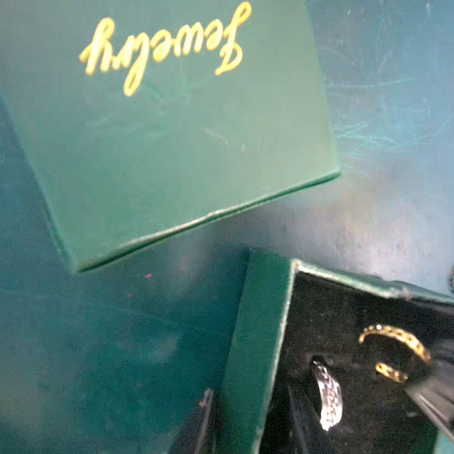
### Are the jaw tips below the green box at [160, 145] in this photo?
yes

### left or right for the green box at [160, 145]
left

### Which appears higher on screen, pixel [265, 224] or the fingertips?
pixel [265, 224]

